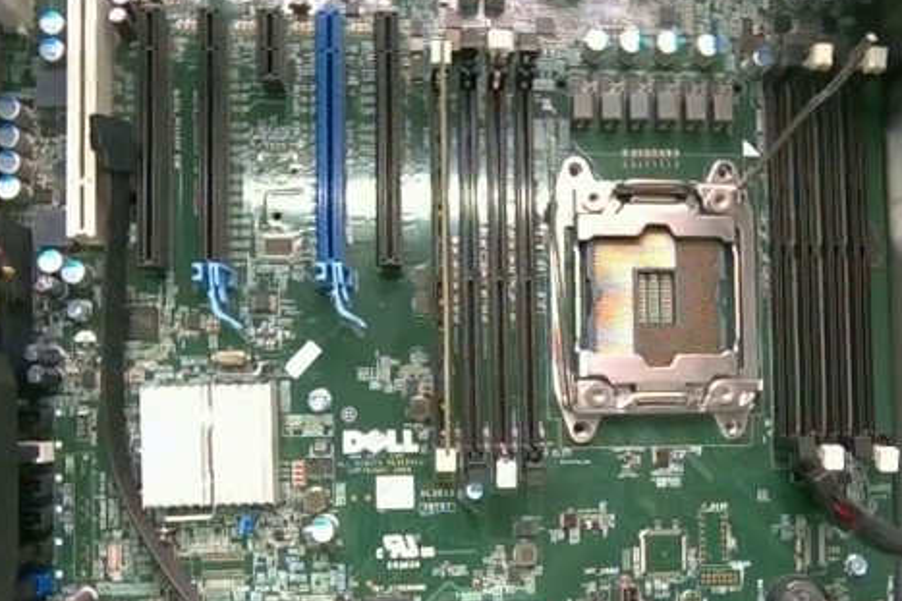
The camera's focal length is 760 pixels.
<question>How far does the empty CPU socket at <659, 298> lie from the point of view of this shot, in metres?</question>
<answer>~0.277 metres</answer>
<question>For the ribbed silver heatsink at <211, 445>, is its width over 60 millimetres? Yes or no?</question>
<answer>no</answer>
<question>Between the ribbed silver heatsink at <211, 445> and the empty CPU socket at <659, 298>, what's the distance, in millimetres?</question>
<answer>~166 millimetres</answer>
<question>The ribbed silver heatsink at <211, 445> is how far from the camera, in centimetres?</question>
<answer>~25.7 centimetres</answer>
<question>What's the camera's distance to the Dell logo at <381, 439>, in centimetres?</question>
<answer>~27.0 centimetres</answer>
